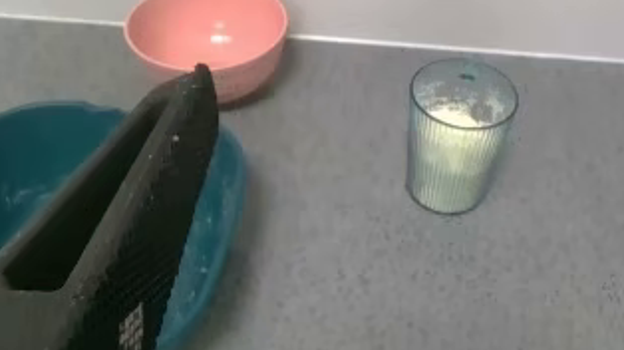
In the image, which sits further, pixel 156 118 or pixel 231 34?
pixel 231 34

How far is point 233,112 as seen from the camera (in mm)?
632

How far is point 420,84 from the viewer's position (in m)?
0.499

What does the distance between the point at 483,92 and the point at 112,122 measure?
0.290m

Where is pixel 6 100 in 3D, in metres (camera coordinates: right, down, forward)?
(-0.287, -0.072, 0.651)

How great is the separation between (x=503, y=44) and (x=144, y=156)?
0.644m

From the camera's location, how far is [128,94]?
2.156 ft

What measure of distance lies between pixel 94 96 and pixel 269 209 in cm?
23.0

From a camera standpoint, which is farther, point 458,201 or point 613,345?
point 458,201

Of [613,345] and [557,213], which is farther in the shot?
[557,213]

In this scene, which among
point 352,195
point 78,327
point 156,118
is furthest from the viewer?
point 352,195

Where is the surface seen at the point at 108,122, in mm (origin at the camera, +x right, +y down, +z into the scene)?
(-154, -41, 517)

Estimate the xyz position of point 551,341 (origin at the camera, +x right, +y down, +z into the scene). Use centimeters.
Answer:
(17.4, 12.1, 45.8)

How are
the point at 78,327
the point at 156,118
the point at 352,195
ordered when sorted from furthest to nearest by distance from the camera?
the point at 352,195 > the point at 156,118 > the point at 78,327

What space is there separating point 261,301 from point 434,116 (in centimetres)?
19.5

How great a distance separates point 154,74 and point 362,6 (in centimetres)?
22.7

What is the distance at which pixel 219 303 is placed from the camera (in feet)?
1.609

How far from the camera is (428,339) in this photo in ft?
1.519

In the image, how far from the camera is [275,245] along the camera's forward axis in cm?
52.4

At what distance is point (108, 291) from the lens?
0.267 feet

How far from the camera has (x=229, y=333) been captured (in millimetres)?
473

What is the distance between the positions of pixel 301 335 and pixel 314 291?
0.121 ft

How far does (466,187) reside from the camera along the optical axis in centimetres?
50.8
